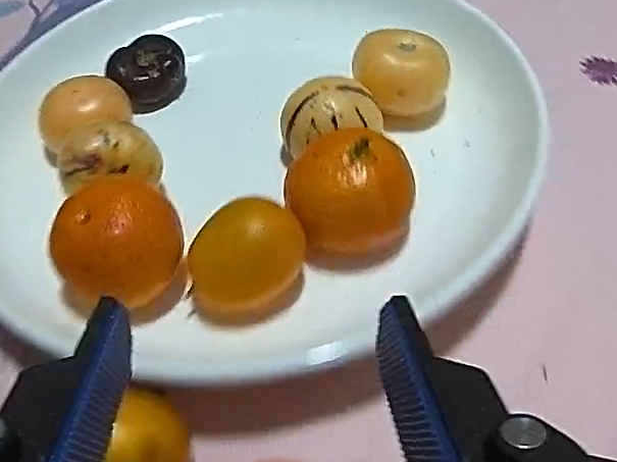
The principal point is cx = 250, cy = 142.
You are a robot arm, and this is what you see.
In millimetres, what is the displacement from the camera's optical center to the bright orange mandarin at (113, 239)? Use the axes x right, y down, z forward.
[-47, 28, 199]

